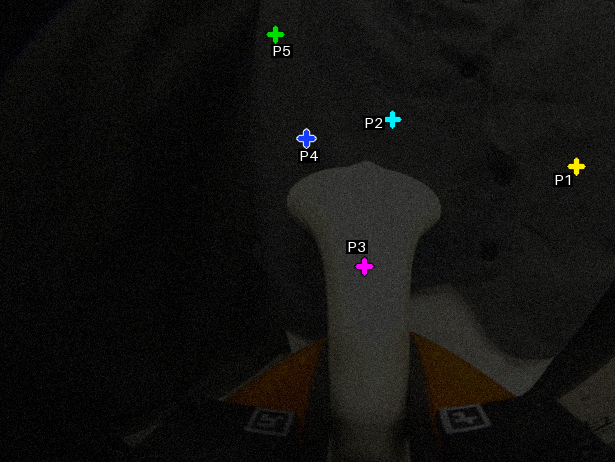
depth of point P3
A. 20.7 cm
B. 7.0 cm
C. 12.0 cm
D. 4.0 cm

C. 12.0 cm

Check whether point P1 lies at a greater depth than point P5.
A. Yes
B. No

B. No

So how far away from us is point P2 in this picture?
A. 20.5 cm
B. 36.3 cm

A. 20.5 cm

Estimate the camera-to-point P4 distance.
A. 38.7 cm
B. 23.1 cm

B. 23.1 cm

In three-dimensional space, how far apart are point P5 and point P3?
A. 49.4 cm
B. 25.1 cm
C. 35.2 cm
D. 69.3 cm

B. 25.1 cm

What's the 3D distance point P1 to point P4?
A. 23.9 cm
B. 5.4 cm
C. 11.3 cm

A. 23.9 cm

